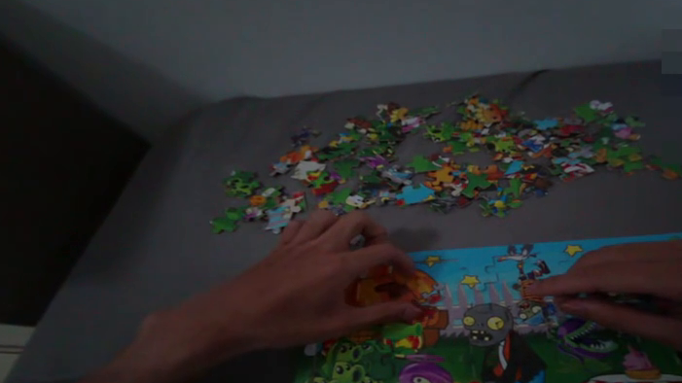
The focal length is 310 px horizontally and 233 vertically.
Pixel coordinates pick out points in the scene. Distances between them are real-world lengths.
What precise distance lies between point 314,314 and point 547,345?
0.495ft

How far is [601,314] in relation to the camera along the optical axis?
0.120m

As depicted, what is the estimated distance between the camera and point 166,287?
25.5cm

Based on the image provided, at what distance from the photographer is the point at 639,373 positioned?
0.122m

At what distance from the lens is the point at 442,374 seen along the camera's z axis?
0.160 metres

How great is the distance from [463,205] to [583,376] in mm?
189

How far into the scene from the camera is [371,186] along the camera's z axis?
1.023 feet

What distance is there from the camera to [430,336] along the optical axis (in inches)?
7.22

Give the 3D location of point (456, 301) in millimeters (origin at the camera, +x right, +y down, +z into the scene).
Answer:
(80, 103, 197)

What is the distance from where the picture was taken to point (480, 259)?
217 millimetres

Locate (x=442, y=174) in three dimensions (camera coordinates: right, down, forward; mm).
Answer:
(95, -23, 296)

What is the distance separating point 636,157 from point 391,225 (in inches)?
9.16

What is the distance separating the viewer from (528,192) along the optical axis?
0.827 ft

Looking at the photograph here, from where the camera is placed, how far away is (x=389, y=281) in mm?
230

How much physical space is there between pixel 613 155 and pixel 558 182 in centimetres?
5.9

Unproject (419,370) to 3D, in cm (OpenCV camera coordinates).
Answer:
(4.6, 15.2, 16.7)

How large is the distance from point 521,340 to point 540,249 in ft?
0.305
